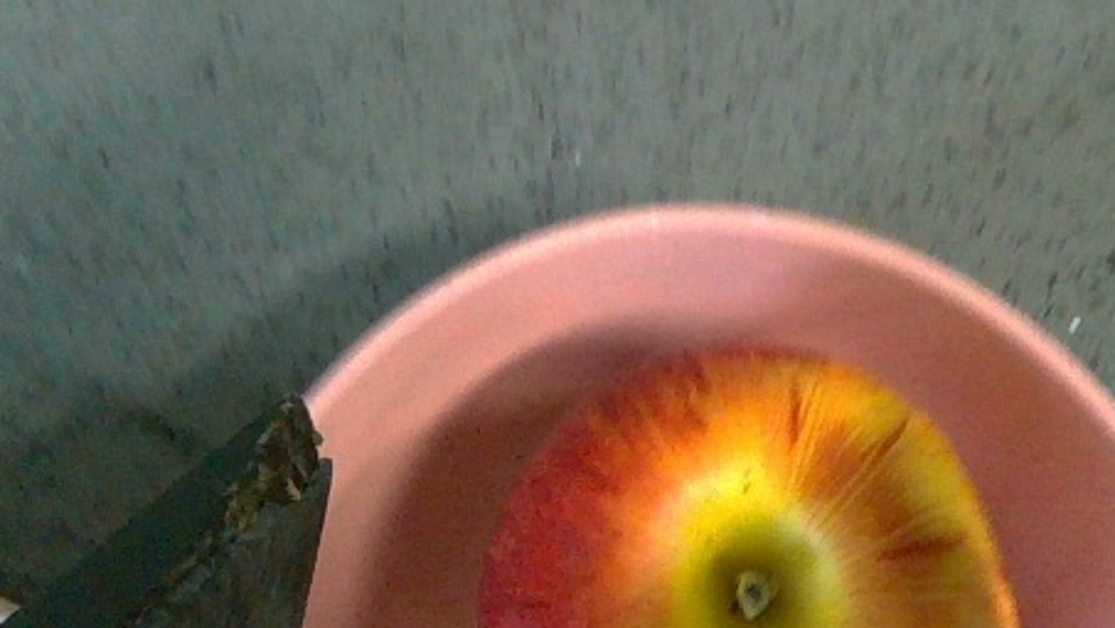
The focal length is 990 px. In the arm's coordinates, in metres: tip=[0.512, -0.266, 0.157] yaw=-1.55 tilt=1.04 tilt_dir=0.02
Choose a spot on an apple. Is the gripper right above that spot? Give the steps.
Apple: pixel (749, 582)
Spot straight below the gripper: (693, 462)
Error right in the picture ≈ 0.006 m
Error up in the picture ≈ -0.014 m
Picture right, in the arm's axes = (cos(yaw), sin(yaw)) = (cos(-1.55), sin(-1.55)) = (0.021, -1.000)
Picture up, in the arm's axes = (-sin(yaw), cos(yaw)) = (1.000, 0.021)
Move = error right * picture right + error up * picture up = 0.006 * (0.021, -1.000) + (-0.014) * (1.000, 0.021) = (-0.014, -0.006) m
Goal = tip + move = (0.512, -0.266) + (-0.014, -0.006) = (0.498, -0.272) m
Length of the move = sqrt((-0.014)^2 + (-0.006)^2) = 0.015 m
Lined up (within 0.02 m)? 0.015 < 0.02, so yes
